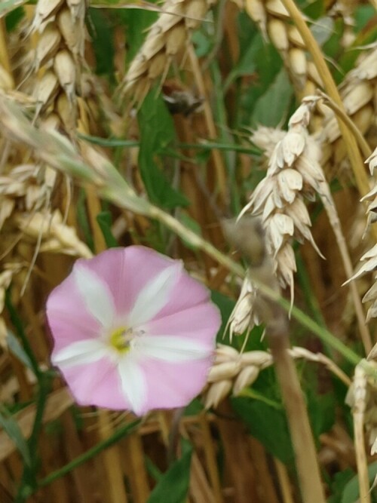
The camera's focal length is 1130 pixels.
Straight-line distance, the bindweed flower at <133, 330> to the plant stem at <90, 453>? Approx. 6.9 cm.
what is distance of the green leaf at <153, 150> to the camera Approx. 24.9 cm.
Which is closer: the plant stem at <90, 453>, the bindweed flower at <133, 330>? The bindweed flower.
Compute the depth of point <51, 89> in camera coordinates. Approx. 20.3 cm.
Is point <55, 115> less than 39 cm from the camera? Yes.
Is point <193, 335> or is point <151, 51> the farther one from the camera? Point <151, 51>.
Estimate the distance that separates point <151, 51> and the green leaf at <153, 150>. Approx. 3.1 cm.
